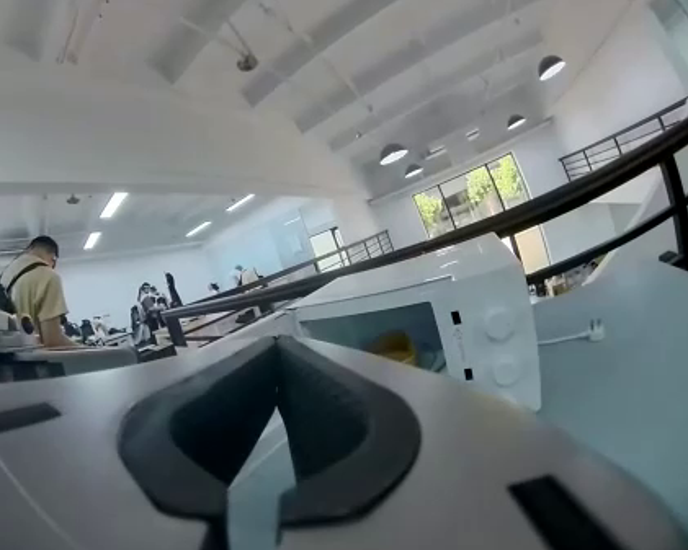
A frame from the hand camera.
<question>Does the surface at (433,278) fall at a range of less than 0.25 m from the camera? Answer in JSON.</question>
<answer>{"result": false}</answer>
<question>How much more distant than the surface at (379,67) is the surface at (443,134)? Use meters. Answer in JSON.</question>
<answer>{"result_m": 1.66}</answer>
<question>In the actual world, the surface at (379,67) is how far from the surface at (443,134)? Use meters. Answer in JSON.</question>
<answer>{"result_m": 2.31}</answer>
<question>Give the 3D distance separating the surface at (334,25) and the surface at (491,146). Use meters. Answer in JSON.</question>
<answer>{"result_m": 4.46}</answer>
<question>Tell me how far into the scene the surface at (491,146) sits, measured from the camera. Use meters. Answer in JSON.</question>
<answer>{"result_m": 5.00}</answer>
